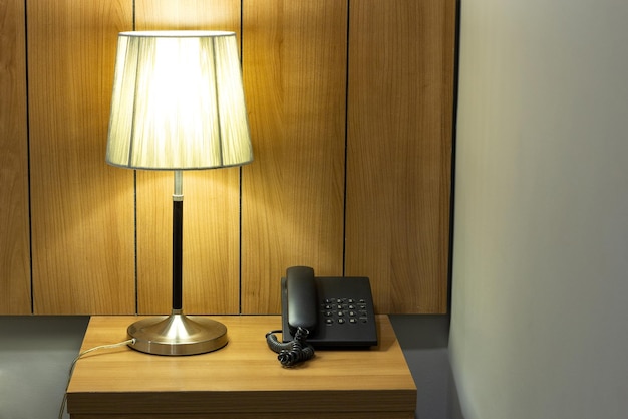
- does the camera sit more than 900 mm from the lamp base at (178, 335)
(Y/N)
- Y
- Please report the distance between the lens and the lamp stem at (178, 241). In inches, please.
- It's about 85.3 in away.
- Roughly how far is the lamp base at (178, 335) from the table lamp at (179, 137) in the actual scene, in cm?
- It comes to 33.4 cm.
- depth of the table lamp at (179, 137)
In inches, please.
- 80.3 in or so.
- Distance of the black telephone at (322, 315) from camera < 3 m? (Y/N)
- Y
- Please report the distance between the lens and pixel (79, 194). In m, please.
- 2.284 m from the camera.
